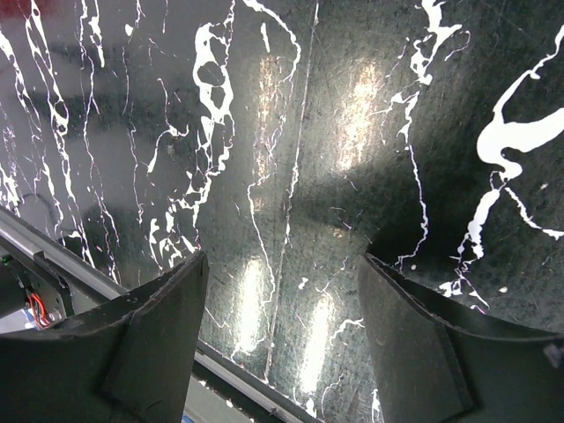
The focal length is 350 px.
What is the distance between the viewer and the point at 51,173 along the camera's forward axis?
292 millimetres

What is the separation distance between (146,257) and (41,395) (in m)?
0.210

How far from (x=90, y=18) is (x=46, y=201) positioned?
191 mm

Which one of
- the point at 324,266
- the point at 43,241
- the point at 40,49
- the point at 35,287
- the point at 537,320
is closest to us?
the point at 537,320

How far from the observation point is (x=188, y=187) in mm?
200

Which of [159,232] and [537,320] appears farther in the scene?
[159,232]

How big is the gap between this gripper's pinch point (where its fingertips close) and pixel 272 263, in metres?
0.035

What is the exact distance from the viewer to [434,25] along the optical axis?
108mm

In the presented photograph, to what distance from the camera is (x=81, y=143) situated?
0.249 metres

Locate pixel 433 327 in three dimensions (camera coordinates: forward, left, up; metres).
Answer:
(0.072, -0.031, -0.024)

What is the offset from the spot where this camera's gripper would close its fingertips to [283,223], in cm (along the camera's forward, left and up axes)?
(2.1, -0.1, 1.5)

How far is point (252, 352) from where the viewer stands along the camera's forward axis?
22.0cm

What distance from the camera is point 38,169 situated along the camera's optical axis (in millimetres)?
304

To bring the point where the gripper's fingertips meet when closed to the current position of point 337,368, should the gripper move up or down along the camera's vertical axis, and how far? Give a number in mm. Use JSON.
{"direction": "down", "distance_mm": 62}

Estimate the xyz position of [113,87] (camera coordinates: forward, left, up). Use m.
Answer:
(0.208, 0.105, 0.077)

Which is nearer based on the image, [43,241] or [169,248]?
[169,248]

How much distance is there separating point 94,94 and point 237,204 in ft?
0.418

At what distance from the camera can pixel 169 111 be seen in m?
0.187

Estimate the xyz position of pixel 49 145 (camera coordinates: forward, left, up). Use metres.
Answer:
(0.277, 0.192, 0.056)

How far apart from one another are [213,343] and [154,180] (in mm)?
118

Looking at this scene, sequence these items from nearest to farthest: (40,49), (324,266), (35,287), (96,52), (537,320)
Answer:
(537,320) → (324,266) → (96,52) → (40,49) → (35,287)

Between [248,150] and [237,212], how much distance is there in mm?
36

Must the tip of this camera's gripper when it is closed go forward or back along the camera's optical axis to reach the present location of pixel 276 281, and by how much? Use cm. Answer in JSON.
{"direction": "forward", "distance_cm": 3.7}

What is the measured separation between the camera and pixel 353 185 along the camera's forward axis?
0.467 ft

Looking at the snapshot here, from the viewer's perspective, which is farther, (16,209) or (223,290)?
(16,209)

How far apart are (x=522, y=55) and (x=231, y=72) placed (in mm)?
112

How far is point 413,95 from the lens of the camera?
0.119 m
